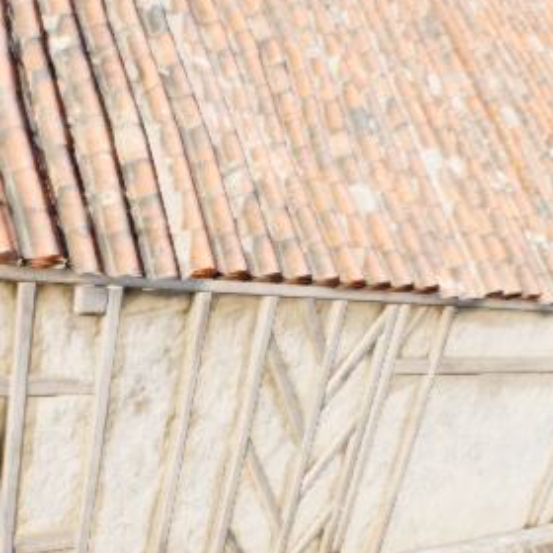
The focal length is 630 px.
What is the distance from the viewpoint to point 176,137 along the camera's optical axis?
3309 mm

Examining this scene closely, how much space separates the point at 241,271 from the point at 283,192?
0.73 meters

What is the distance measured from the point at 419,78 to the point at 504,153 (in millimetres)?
829

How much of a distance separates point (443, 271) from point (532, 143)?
216 cm

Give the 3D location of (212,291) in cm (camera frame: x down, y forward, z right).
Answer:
(9, 314, -33)

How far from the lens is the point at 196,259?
2.97m

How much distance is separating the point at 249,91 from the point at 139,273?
1668 mm

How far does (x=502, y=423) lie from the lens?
194 inches

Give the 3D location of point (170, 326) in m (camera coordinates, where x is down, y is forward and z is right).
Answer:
(0.26, 3.10, -0.54)

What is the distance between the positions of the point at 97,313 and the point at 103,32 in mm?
1598

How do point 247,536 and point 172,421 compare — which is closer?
point 172,421

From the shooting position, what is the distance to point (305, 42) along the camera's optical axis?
460cm

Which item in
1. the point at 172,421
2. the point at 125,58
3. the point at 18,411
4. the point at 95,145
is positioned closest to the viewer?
the point at 18,411

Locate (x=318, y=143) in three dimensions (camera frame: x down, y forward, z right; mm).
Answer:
(-747, 4013, 205)

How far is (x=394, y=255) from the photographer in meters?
3.81

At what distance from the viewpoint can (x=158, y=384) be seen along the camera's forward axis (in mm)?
3130

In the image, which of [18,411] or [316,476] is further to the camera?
[316,476]

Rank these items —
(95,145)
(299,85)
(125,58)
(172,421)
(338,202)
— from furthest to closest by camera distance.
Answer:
(299,85) → (338,202) → (125,58) → (172,421) → (95,145)

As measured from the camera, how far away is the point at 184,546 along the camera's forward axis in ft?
11.4

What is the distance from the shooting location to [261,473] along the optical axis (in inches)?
144

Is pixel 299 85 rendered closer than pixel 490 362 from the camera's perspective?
Yes

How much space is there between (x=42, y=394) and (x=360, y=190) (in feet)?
7.27

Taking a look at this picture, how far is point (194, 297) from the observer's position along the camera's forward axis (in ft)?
10.3
